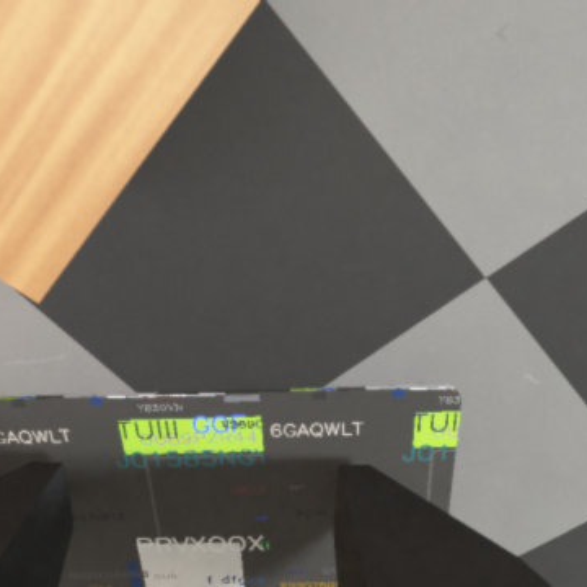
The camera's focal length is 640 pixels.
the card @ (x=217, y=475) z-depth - 5 in
